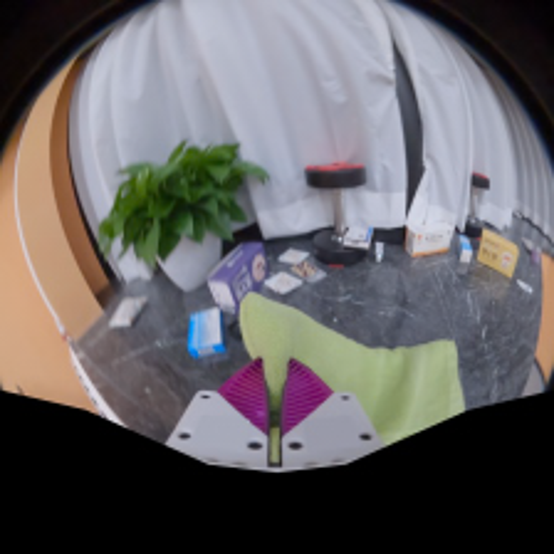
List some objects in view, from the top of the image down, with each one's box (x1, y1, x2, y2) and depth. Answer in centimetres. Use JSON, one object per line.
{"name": "green potted plant", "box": [99, 141, 270, 292], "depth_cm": 43.0}
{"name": "white tissue box", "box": [406, 223, 455, 257], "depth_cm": 52.6}
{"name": "purple box", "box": [208, 242, 267, 314], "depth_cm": 49.3}
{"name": "white packet", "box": [279, 250, 309, 265], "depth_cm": 66.5}
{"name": "white packet", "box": [265, 272, 302, 294], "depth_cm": 55.5}
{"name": "white packet", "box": [109, 297, 148, 329], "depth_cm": 54.3}
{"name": "blue box", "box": [188, 307, 228, 359], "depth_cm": 40.7}

